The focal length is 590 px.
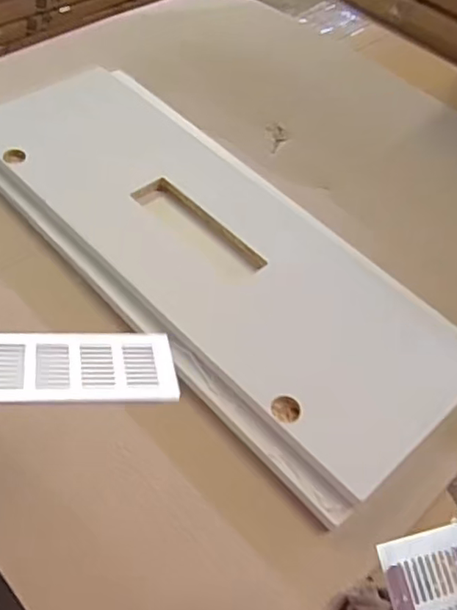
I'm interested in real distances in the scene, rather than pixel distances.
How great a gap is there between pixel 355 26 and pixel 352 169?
1.509 feet

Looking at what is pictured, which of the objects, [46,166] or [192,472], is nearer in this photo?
[192,472]

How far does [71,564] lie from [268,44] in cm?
91.0

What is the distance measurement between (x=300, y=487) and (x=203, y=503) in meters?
0.11

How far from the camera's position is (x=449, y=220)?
971 millimetres

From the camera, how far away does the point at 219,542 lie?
23.54 inches

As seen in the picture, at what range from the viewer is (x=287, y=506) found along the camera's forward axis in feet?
2.09

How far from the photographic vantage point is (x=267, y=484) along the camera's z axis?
646 millimetres

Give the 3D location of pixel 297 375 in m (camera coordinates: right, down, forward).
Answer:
(0.080, 0.083, 0.698)

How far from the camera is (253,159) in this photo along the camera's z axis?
102.0 centimetres

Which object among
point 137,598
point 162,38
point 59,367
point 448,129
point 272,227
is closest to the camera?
point 59,367

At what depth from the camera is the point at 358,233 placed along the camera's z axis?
3.205ft

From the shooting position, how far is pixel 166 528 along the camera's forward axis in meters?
0.60

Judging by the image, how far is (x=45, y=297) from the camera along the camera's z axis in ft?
2.51

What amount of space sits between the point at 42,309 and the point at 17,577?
1.098 feet

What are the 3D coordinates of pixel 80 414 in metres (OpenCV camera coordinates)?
(-0.165, 0.122, 0.635)

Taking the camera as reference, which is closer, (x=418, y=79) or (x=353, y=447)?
(x=353, y=447)

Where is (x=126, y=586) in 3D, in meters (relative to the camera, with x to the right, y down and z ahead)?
(-0.101, 0.278, 0.561)

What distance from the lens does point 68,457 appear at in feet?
2.01

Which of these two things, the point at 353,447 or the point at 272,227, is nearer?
the point at 353,447

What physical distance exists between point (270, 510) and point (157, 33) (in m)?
0.87

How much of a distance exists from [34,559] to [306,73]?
869mm

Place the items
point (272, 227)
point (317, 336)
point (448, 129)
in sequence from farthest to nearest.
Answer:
point (448, 129) → point (272, 227) → point (317, 336)
